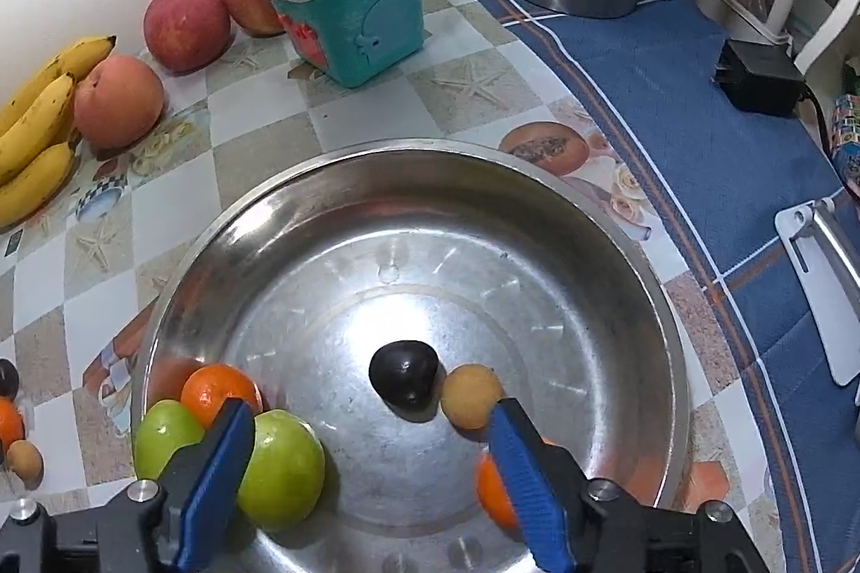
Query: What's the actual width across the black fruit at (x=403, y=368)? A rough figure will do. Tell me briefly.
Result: About 3 cm across.
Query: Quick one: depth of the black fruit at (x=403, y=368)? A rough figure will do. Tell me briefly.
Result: Roughly 17 cm.
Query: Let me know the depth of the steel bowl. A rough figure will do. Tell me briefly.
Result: Approximately 20 cm.
